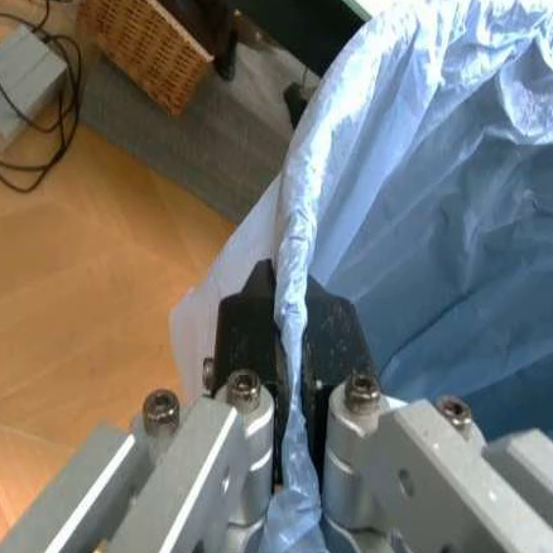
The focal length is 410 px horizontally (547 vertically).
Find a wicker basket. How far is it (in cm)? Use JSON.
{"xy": [131, 28], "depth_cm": 92.5}
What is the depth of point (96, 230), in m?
0.94
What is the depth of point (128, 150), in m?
1.06
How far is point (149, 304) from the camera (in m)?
0.94
